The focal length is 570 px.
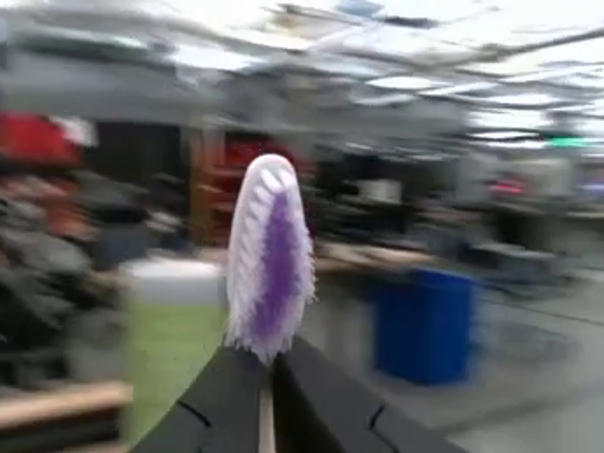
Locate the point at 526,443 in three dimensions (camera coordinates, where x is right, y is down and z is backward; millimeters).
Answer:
(993, 985, -2701)

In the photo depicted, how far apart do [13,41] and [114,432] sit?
190.84 inches

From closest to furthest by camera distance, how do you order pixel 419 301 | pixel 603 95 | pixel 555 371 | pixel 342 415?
pixel 342 415
pixel 419 301
pixel 555 371
pixel 603 95

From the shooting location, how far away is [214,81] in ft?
17.644

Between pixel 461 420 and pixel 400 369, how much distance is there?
589 millimetres

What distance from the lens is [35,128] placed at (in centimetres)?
207.1

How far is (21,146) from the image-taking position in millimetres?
2029

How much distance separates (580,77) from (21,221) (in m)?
4.755

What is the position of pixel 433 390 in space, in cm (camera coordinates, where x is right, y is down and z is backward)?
(71.6, 92.6, -329.1)

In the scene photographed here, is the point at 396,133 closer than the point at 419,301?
No

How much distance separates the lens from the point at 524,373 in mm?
3710

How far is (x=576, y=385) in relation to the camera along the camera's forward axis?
354.7 centimetres

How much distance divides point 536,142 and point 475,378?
265.0 centimetres

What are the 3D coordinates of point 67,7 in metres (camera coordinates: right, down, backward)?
(-1.943, -1.818, -4.525)

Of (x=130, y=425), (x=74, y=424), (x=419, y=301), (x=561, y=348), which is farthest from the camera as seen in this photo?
(x=561, y=348)

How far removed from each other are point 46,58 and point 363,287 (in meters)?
3.360

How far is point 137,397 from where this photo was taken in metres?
0.560

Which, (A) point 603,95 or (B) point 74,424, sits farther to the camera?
(A) point 603,95

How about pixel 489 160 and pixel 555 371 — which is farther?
pixel 489 160

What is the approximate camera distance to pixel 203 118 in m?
5.330

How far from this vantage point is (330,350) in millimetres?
3309

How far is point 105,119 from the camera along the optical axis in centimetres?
492.2

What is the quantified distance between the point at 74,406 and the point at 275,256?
678 millimetres
